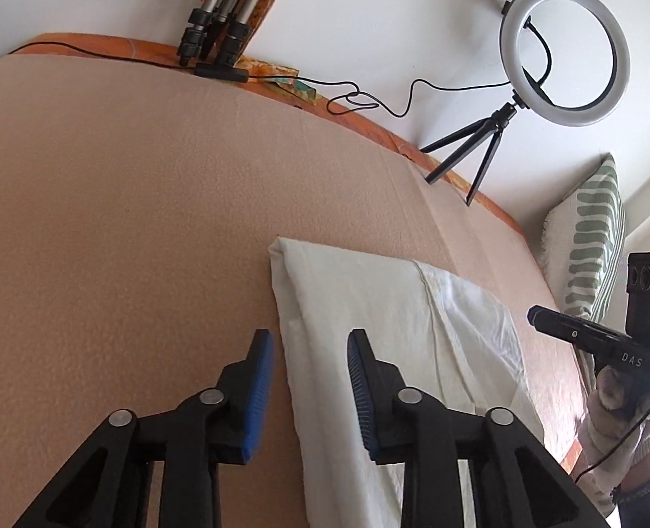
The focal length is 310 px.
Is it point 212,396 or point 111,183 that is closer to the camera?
point 212,396

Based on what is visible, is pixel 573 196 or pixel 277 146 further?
pixel 573 196

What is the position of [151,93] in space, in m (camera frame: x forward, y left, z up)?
(0.239, 0.172, 0.172)

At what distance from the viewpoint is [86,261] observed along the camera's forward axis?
0.445 ft

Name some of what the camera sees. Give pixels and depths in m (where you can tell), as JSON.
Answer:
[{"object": "white shirt", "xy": [387, 327]}, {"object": "striped cushion", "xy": [593, 236]}, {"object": "cable", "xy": [367, 99]}, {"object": "peach blanket", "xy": [116, 226], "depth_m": 0.157}, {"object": "small tripod", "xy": [489, 127], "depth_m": 0.425}]

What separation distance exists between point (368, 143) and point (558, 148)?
1.911 feet

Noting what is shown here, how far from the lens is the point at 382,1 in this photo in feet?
1.02

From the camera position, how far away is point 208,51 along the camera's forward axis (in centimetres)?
32.3

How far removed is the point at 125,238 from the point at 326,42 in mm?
389

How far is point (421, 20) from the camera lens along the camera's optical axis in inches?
13.36

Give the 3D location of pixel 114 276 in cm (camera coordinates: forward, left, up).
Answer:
(14.2, 11.7, -0.7)

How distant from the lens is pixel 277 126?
313 mm

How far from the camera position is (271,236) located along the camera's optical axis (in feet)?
0.73

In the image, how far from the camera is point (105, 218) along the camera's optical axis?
0.15 meters

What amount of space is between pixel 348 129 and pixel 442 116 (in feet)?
0.76

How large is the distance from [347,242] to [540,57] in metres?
0.55

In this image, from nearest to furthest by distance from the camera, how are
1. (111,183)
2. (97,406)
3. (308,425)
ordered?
(97,406), (308,425), (111,183)

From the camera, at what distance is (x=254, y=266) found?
199 mm
